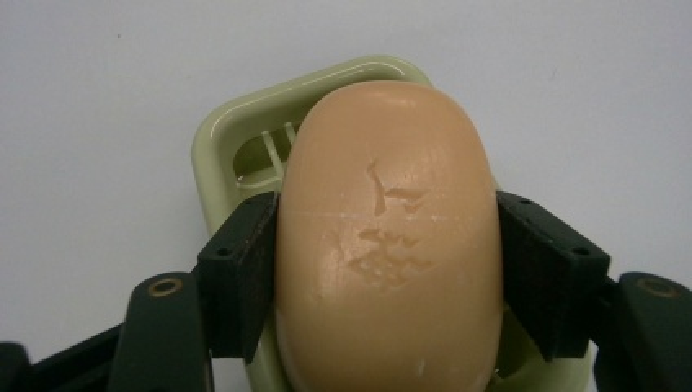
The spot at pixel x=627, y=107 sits 15 cm from the camera.
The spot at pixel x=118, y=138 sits 16 cm from the camera.
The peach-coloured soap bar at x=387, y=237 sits 8 cm from the camera.
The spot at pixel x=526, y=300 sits 8 cm from the camera.
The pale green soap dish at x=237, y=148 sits 13 cm from the camera.
